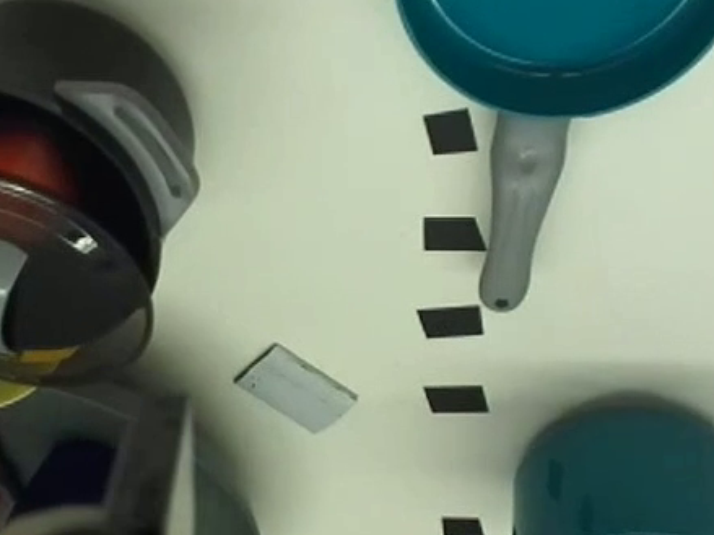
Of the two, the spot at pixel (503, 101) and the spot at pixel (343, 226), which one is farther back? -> The spot at pixel (343, 226).
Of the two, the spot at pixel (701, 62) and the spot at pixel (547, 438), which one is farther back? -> The spot at pixel (547, 438).
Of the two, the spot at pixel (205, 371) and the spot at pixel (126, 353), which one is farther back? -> The spot at pixel (205, 371).
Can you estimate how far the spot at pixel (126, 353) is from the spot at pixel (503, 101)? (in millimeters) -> 169 mm.
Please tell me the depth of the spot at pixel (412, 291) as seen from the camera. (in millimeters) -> 533 mm.
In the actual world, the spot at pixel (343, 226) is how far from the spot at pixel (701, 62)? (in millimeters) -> 157 mm.
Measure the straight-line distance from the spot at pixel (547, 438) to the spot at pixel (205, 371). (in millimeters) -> 167 mm.
